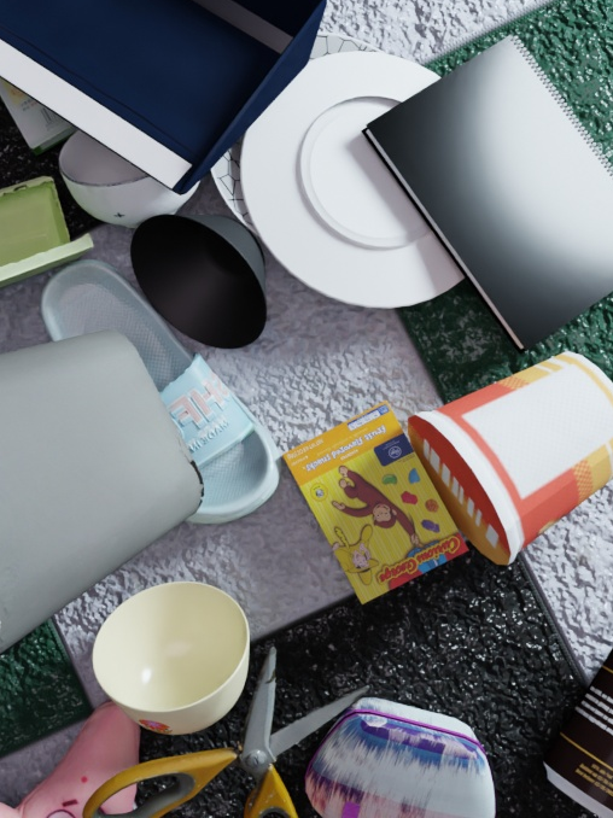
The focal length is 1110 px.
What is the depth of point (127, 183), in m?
0.831
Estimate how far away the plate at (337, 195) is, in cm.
84.7
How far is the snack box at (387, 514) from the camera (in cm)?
84.6
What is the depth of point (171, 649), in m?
0.796
